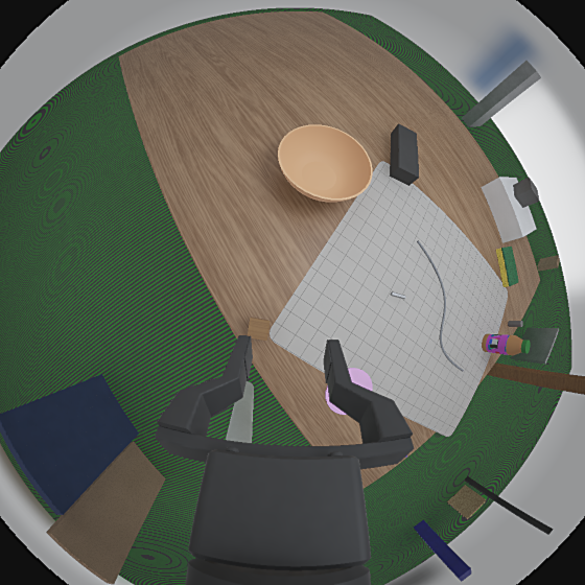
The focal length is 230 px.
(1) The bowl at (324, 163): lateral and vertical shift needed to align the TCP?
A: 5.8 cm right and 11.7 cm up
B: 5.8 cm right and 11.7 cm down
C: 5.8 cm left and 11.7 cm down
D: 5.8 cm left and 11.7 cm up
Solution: A
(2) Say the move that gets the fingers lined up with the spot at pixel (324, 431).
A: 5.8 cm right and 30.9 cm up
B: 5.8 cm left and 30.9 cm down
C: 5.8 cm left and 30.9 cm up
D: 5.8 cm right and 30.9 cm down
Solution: D
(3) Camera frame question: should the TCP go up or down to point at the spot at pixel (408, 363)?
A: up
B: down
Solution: B
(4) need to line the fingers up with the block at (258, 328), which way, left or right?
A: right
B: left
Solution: B
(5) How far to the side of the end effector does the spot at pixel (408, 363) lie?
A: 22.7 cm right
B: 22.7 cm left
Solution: A
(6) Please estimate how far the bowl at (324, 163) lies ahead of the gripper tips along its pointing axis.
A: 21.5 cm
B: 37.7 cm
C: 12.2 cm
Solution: B
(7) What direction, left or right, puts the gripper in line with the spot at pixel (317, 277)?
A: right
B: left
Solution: A
